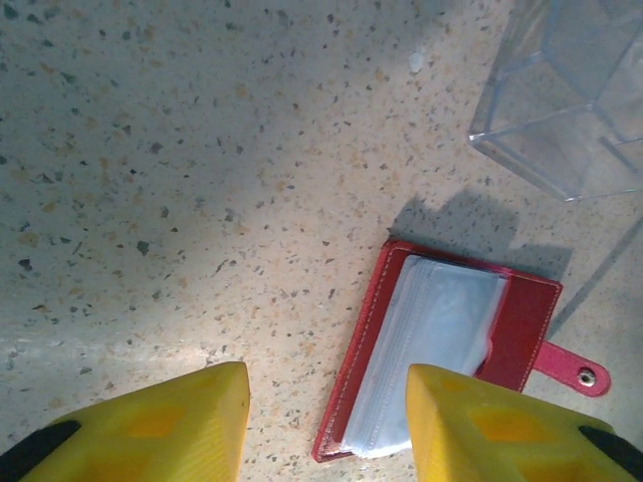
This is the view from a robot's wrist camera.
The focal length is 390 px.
[request] Is it the spot at pixel (499, 435) or the spot at pixel (129, 388) that's closer to the camera?
(1) the spot at pixel (499, 435)
(2) the spot at pixel (129, 388)
[reply] (1) the spot at pixel (499, 435)
[request] Is it the spot at pixel (186, 210) or the spot at pixel (550, 28) that's closer to the camera?
(1) the spot at pixel (186, 210)
(2) the spot at pixel (550, 28)
[reply] (1) the spot at pixel (186, 210)
[request] Is it the spot at pixel (283, 146) or the spot at pixel (21, 297) that's closer to the camera?
(1) the spot at pixel (283, 146)
(2) the spot at pixel (21, 297)
[reply] (2) the spot at pixel (21, 297)
[request] Could you estimate how far the spot at pixel (507, 252) is from the camera?
(1) 473 millimetres
(2) 217 millimetres
[reply] (2) 217 millimetres
[request] What is the Euclidean distance between the spot at pixel (283, 146) and the spot at pixel (550, 28)?
(1) 146 millimetres
(2) 88 millimetres
[reply] (1) 146 millimetres
